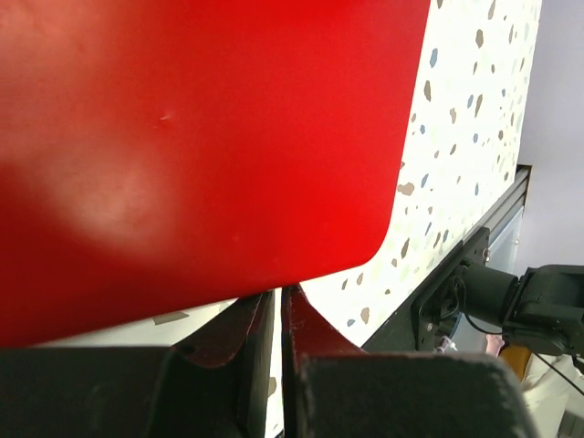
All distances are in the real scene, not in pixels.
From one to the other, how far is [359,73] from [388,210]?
6.2 cm

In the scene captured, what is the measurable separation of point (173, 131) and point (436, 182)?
12.41 inches

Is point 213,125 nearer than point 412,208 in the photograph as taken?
Yes

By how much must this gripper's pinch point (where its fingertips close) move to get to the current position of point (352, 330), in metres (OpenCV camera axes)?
(0.055, 0.068, 0.152)

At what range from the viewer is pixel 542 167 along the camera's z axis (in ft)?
1.915

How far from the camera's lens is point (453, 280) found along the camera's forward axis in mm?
409

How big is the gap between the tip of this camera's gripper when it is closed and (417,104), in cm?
21.1

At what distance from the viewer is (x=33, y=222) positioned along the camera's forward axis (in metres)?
0.069

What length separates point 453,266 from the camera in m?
0.419

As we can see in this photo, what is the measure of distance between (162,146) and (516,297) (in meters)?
0.414

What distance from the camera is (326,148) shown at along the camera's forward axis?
11.9 centimetres

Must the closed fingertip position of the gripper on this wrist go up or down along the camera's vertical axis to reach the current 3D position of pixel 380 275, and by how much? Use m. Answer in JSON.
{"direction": "down", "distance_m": 0.022}

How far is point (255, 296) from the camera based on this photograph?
112mm

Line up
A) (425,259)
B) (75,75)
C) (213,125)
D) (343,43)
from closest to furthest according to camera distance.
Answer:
(75,75) < (213,125) < (343,43) < (425,259)

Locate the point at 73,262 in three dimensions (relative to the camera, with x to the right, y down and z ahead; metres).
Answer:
(-0.048, 0.009, 0.075)

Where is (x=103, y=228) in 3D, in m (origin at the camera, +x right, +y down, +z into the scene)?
(-0.043, 0.001, 0.078)

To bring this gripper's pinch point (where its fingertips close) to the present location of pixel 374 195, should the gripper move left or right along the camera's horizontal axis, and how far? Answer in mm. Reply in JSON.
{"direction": "right", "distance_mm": 40}

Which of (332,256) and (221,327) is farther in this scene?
(332,256)

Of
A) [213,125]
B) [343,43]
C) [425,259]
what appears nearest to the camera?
[213,125]

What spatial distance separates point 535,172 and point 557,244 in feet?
0.453

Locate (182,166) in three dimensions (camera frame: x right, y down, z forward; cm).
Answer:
(-2.8, -1.3, 8.6)

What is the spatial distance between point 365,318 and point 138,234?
0.853ft

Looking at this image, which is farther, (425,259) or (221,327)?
(425,259)

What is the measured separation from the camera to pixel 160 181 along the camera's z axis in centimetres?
8.3

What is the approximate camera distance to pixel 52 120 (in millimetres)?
67

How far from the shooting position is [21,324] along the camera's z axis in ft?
0.240

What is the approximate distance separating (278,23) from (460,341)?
1.829 ft
